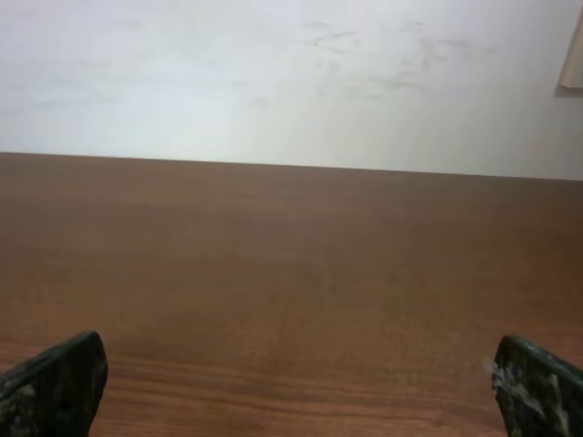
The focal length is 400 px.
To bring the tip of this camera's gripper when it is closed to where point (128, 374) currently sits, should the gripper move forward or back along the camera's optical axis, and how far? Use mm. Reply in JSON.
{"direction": "forward", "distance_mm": 195}

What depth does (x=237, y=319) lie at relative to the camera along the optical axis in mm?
338

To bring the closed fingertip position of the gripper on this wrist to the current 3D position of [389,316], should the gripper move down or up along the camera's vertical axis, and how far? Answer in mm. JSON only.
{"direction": "down", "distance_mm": 51}

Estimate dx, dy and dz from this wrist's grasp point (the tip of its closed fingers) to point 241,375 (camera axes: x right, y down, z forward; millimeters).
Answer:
(-39, 81, 196)

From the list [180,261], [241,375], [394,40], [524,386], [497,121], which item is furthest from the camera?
[497,121]

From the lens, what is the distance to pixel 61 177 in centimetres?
57.7

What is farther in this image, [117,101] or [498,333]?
[117,101]

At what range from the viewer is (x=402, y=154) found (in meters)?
0.608

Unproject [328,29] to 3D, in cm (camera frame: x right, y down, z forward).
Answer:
(5.0, -25.6, 52.9)

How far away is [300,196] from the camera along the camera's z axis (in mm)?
540

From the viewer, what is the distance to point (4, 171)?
59.5cm

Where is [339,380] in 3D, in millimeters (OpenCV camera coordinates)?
(35, 119, 288)

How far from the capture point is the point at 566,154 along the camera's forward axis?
589 millimetres

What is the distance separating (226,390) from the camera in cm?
28.0

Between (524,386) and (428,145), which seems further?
(428,145)

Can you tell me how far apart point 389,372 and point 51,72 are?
2.021 feet

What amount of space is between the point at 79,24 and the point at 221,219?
0.349m

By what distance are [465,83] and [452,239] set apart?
24.5 centimetres

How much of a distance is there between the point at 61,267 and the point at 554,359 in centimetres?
42.8

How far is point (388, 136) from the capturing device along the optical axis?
596 mm

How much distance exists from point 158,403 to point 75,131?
513mm

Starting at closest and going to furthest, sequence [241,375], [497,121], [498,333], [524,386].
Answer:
[524,386] < [241,375] < [498,333] < [497,121]

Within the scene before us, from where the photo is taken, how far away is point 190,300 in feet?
1.177

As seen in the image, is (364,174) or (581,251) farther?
(364,174)

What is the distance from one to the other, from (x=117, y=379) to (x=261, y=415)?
11.0 centimetres

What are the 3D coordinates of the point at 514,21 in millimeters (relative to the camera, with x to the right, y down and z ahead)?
(294, -260, 507)

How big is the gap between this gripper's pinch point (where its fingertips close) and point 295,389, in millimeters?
206
